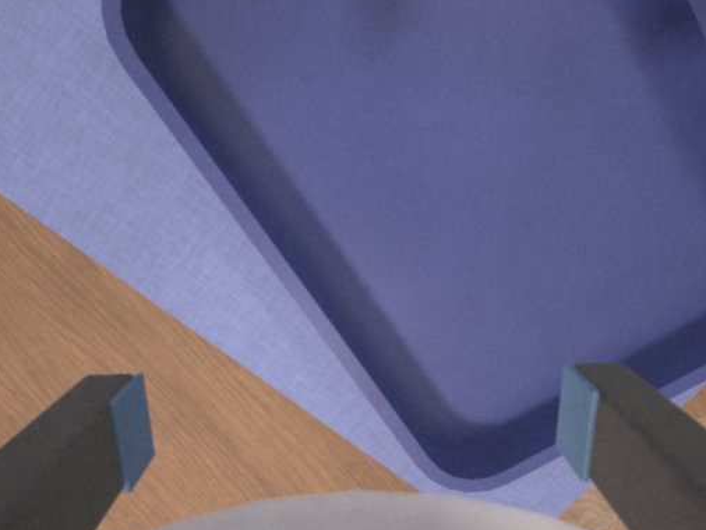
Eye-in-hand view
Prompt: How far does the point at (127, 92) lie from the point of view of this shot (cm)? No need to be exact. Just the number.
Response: 23

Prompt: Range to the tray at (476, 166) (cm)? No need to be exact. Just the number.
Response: 23

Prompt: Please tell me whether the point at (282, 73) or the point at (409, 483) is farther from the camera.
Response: point at (409, 483)

